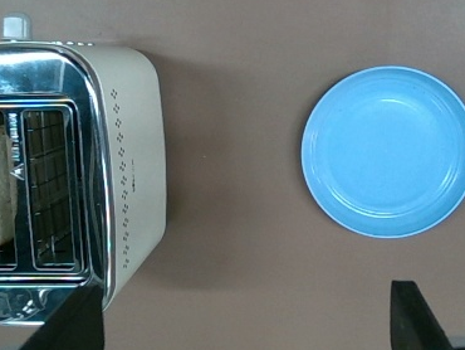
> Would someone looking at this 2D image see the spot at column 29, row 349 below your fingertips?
yes
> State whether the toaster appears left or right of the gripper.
left
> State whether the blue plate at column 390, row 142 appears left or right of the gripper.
right
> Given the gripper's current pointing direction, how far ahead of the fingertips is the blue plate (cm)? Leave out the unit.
40.2
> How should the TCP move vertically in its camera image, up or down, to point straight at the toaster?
up
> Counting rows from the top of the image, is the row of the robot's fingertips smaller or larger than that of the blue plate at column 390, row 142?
larger
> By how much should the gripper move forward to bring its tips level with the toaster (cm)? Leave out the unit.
24.2
